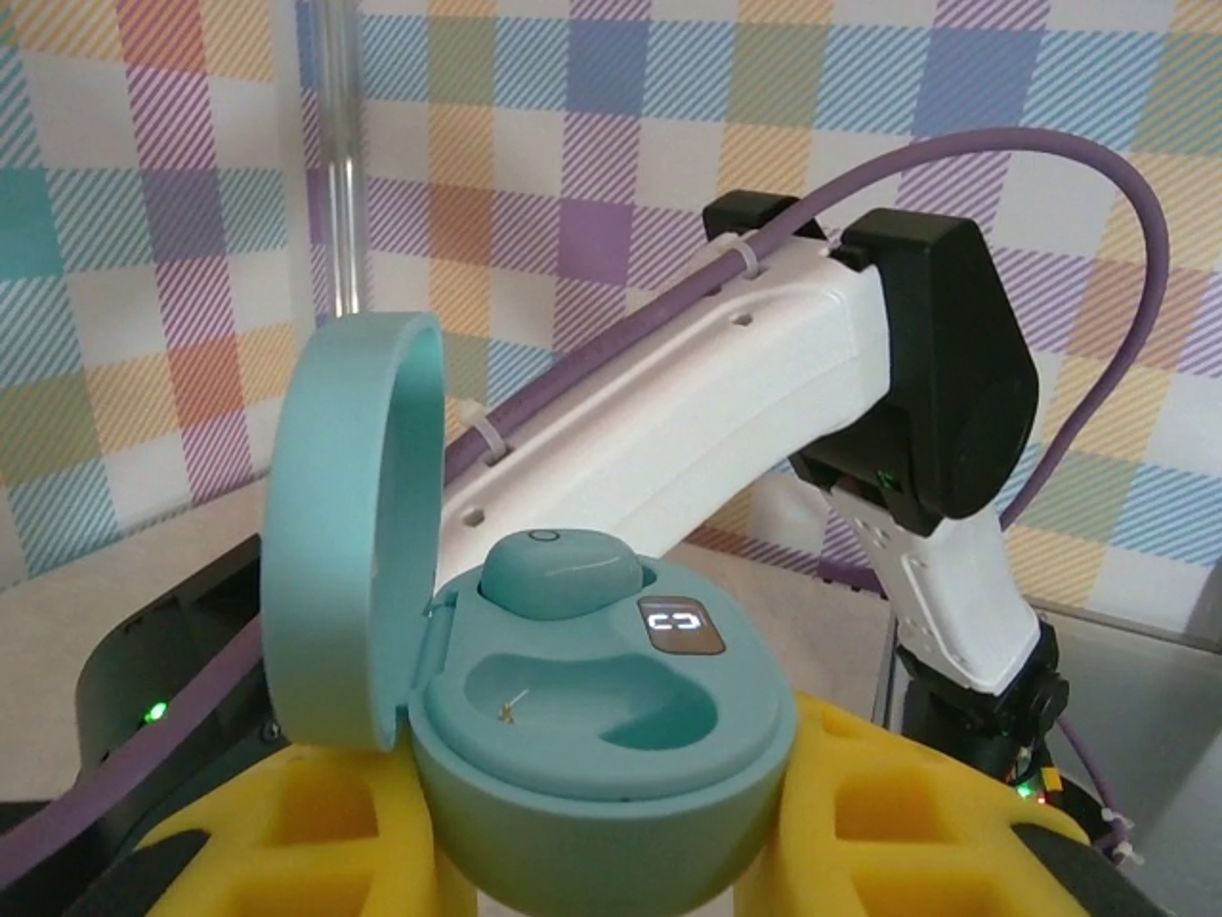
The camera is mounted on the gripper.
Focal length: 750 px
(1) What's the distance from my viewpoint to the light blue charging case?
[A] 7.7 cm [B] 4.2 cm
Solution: A
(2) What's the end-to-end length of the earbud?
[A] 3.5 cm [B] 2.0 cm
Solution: B
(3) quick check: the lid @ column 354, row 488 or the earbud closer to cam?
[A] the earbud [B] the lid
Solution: B
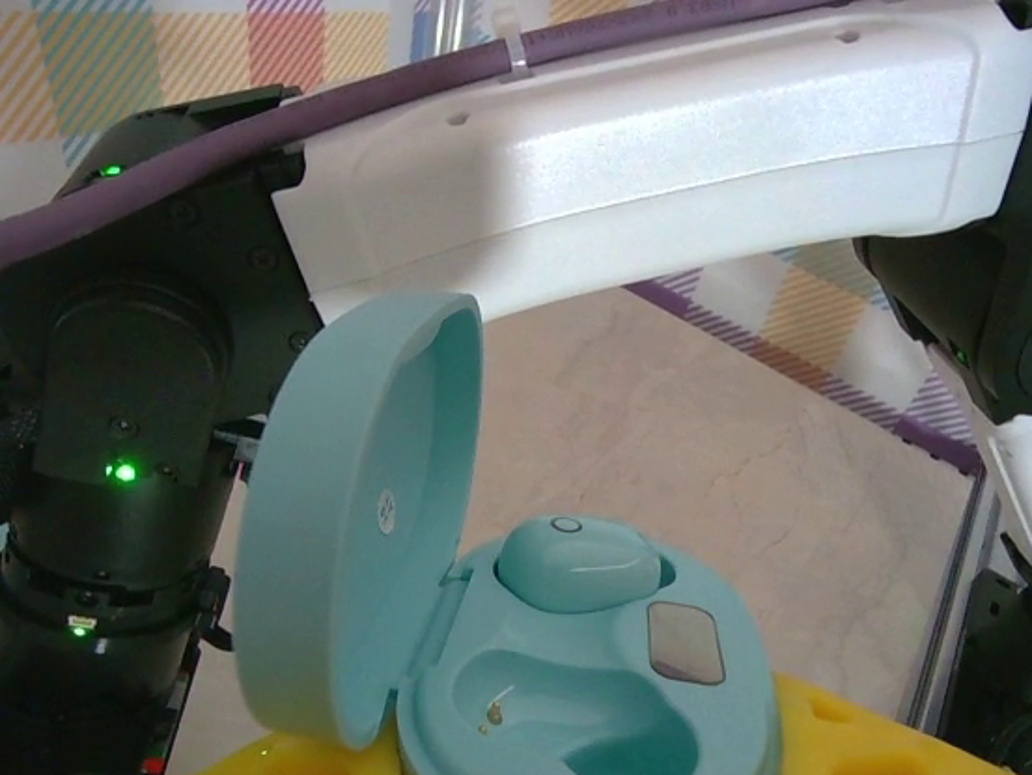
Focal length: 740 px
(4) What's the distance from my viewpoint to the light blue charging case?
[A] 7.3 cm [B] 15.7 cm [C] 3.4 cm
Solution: A
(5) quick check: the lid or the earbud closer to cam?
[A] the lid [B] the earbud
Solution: A
